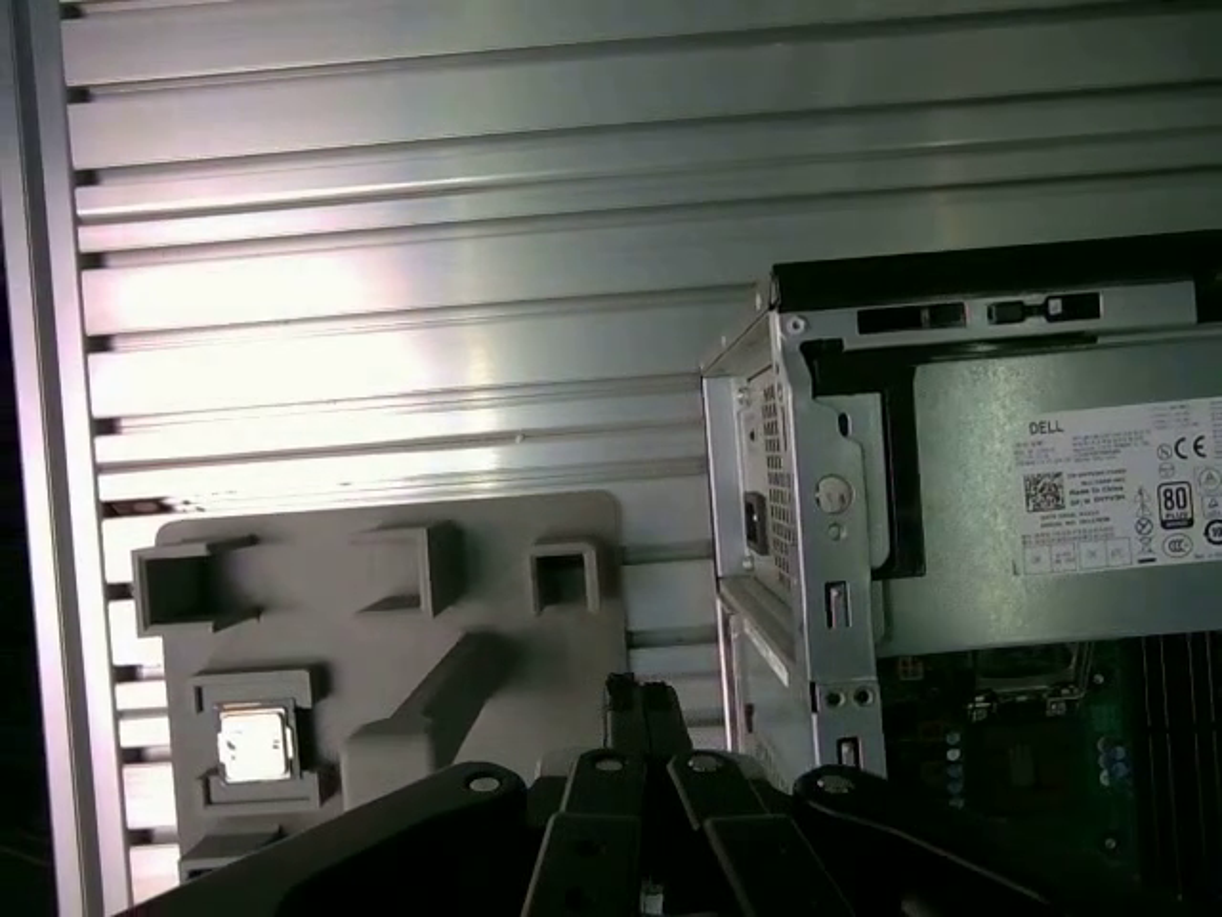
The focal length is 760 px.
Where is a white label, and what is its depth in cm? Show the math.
Position in the image: (1117, 482)
Edge pixels: (1112, 409), (1125, 569)
Span in the image = sqrt((1125 - 1112)^2 + (569 - 409)^2) = 161 px
Real span ≈ 4.2 cm
Depth = focal length * real span / span in the image = 760 * 4.2 / 161 = 19.8 cm
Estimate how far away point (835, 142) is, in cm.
35.0
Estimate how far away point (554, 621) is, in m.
0.353
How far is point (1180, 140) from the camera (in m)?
0.344
